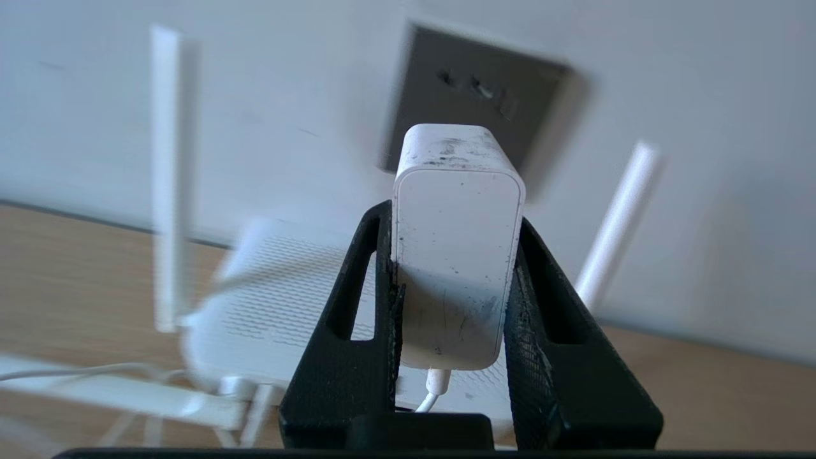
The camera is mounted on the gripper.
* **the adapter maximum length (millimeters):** 68
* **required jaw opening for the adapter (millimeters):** 29
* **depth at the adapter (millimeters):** 97
